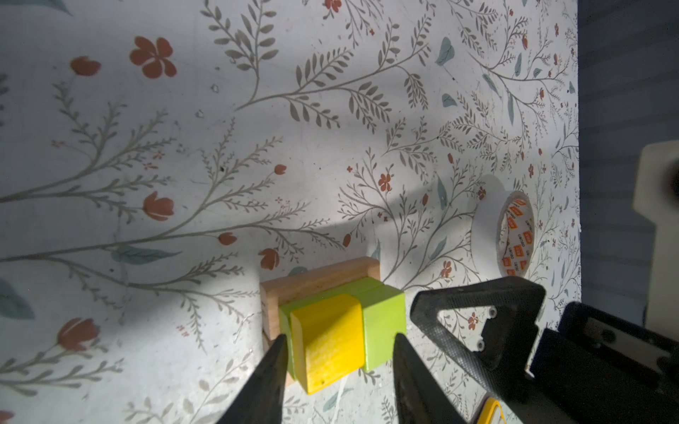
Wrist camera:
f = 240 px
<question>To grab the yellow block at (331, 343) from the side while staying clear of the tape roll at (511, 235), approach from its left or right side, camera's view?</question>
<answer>Left</answer>
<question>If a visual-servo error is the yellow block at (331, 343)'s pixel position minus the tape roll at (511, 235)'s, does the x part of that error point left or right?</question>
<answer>Left</answer>
